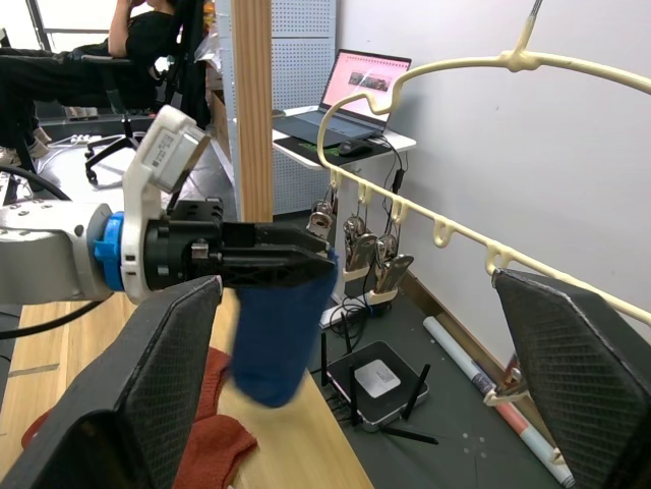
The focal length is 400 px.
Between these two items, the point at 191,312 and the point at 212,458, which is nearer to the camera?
the point at 191,312

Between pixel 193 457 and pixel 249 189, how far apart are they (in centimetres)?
34.4

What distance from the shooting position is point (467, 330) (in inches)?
52.71

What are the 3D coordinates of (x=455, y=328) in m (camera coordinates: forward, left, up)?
(1.381, -0.448, -0.301)

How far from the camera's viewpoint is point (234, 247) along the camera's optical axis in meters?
0.24

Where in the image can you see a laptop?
(355, 87)

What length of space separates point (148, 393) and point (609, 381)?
0.07 metres

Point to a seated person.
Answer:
(102,50)

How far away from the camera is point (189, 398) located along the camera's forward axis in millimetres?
83

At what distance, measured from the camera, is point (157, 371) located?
0.07 m

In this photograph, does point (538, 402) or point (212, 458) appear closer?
point (538, 402)

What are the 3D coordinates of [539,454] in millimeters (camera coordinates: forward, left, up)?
(1080, -585, -583)

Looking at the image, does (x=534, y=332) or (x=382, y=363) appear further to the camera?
(x=382, y=363)

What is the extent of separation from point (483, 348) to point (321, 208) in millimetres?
1178

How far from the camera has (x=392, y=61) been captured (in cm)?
129.0

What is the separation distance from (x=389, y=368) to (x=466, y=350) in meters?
0.31

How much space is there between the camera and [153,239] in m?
0.23

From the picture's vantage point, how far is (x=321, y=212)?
0.27m

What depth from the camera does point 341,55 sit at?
4.789ft
